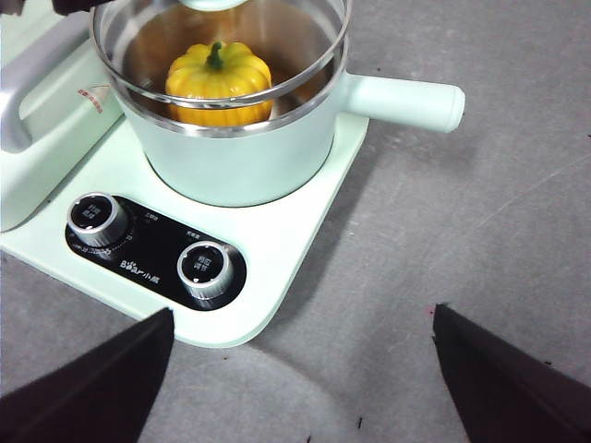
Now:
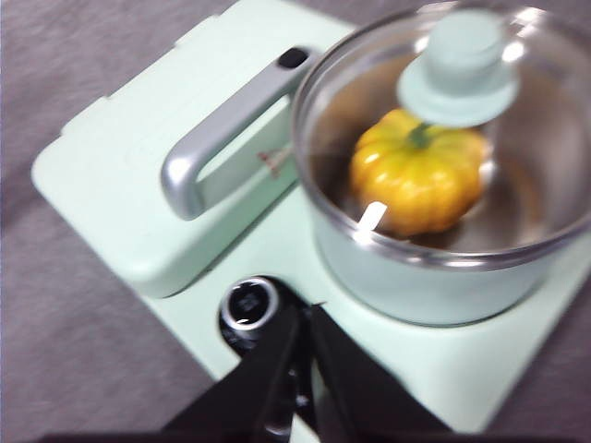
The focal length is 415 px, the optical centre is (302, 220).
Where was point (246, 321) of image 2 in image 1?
[92, 227]
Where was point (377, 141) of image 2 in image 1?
[184, 67]
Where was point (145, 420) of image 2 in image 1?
[12, 356]
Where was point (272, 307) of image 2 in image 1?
[115, 210]
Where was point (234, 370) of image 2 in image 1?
on the gripper
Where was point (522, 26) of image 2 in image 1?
out of view
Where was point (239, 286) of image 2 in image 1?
[80, 201]
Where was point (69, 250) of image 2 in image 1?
out of view
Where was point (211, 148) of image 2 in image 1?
[28, 79]
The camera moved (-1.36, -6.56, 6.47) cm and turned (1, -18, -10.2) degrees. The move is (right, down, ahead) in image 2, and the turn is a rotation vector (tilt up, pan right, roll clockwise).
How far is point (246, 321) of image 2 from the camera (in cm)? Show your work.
Match in image 1: (92, 227)
Lens distortion: small
With the camera's turn undone = (92, 227) rotated by (-1, 18, 10.2) degrees = (238, 210)
Disparity in y = 210 - 321 = -111 px
Pixels from centre = 210 - 220 = -10 px
Depth = (focal length * move down - pixels from centre * move ahead) / disparity = (415 * (-6.56) - (-10) * 6.47) / (-111) = (-2722.4 - (-64.7)) / (-111) = -2657.7 / (-111) = 23.9 cm
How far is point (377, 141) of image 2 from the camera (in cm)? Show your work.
Match in image 1: (184, 67)
Lens distortion: small
With the camera's turn undone = (184, 67) rotated by (-1, 18, 10.2) degrees = (344, 73)
Disparity in y = 73 - 141 = -68 px
Pixels from centre = 73 - 220 = -147 px
Depth = (focal length * move down - pixels from centre * move ahead) / disparity = (415 * (-6.56) - (-147) * 6.47) / (-68) = (-2722.4 - (-951.09)) / (-68) = -1771.31 / (-68) = 26.0 cm
